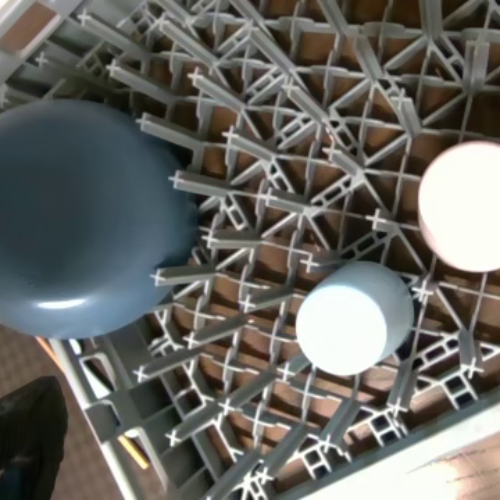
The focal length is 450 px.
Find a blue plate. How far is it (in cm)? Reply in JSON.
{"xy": [56, 224], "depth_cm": 32.9}
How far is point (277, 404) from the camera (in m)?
0.40
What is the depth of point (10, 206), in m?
0.33
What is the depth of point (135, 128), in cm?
36.1
